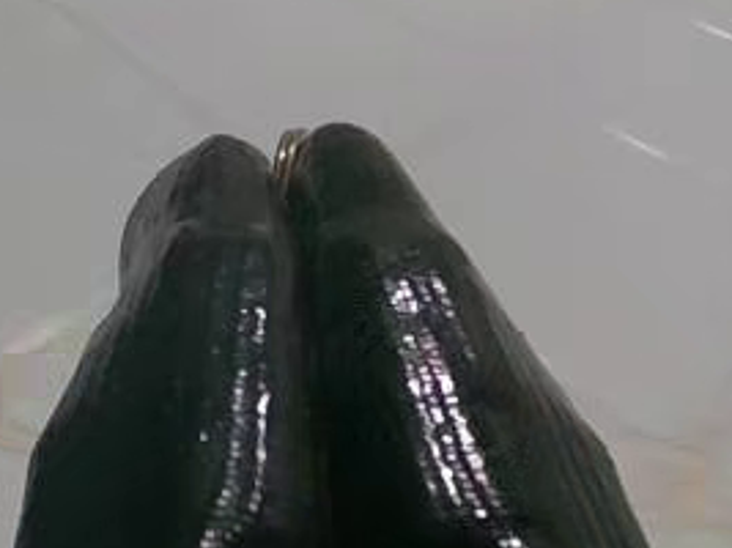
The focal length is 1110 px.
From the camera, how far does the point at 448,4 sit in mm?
408

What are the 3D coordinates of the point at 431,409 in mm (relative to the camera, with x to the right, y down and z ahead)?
(4, 8, 66)

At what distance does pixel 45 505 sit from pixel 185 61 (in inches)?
11.37

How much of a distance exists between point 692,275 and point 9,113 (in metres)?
0.18

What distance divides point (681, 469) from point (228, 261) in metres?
0.17

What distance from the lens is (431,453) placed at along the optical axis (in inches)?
2.57

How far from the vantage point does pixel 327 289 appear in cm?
7.4

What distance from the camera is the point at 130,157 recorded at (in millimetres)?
285

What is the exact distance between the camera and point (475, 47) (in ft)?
1.24

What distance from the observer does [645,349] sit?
0.25 metres

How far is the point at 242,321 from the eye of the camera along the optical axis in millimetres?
68

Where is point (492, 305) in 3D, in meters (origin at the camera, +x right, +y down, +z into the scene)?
(0.008, 0.002, 0.075)

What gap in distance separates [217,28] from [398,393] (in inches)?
12.28

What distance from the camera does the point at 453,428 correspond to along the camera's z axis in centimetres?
6.6

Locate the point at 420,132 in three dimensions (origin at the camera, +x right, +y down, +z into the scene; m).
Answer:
(0.015, -0.041, 0.321)

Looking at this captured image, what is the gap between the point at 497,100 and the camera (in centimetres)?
34.6
